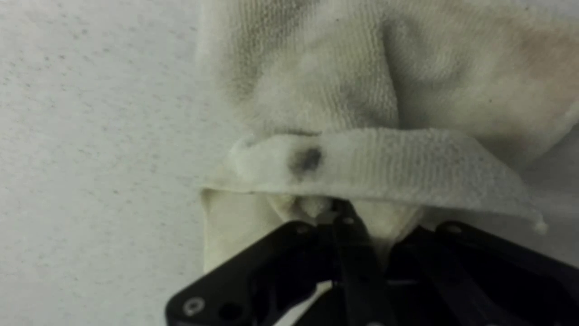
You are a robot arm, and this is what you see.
Input: How far do you reckon the surface at (376, 260) is from the spot at (393, 169)?
Output: 2 inches
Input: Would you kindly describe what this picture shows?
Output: A black gripper is at a crumpled, off-white cloth with a dark smudge on it, lying on a pale speckled surface.
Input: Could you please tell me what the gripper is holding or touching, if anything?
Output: A pale cloth
Input: what is distance of the spot at (393, 169) to the camera
Output: 5 inches
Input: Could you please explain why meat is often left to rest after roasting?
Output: Resting helps the meat keep its juices when it is cut.
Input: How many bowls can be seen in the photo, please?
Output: None
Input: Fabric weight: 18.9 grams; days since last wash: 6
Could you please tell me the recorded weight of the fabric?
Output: The recorded weight of the fabric is 18.9 grams.
